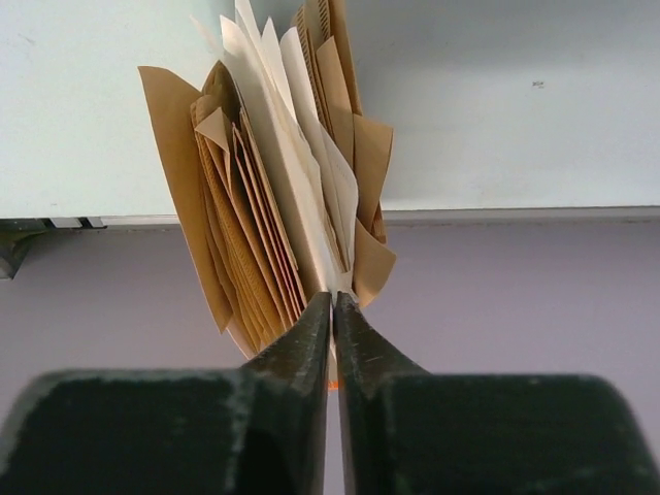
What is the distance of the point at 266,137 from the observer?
0.513 ft

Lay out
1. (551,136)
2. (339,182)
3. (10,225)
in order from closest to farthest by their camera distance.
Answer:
1. (339,182)
2. (551,136)
3. (10,225)

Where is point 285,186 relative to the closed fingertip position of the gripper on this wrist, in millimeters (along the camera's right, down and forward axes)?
(-18, -42, 8)

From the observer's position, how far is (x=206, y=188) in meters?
0.173

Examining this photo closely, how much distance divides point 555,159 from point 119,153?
29.7 cm

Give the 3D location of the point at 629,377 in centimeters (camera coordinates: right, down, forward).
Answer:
(22.6, 9.8, 30.6)

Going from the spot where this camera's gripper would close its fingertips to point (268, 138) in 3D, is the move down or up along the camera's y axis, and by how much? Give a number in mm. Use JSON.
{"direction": "up", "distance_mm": 60}

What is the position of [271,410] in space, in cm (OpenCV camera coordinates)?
(-0.6, 1.5, 3.7)

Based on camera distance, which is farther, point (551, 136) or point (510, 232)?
point (510, 232)

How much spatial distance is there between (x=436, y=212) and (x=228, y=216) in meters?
0.222

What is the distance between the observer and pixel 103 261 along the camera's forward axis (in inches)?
13.92

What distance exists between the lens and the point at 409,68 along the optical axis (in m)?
0.225

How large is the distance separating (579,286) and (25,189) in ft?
1.458

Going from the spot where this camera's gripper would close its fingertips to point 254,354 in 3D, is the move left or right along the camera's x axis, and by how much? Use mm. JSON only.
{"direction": "left", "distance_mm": 42}

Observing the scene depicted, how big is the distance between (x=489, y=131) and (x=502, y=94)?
0.026 m

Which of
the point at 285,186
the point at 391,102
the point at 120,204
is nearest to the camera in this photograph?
the point at 285,186

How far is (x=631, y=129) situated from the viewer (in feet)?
0.871

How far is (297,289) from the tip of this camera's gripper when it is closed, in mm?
29

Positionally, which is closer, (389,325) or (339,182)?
(339,182)

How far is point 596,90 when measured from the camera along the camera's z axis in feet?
0.793

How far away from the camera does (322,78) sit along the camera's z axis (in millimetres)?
142

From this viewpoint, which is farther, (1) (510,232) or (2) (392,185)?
(1) (510,232)

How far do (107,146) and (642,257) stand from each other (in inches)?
17.86

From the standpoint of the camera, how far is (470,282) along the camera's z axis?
1.154 feet

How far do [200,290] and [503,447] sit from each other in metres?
0.333

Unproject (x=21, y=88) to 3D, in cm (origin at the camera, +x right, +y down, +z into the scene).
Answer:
(-17.4, -9.0, 22.1)

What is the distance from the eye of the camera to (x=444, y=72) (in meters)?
0.228
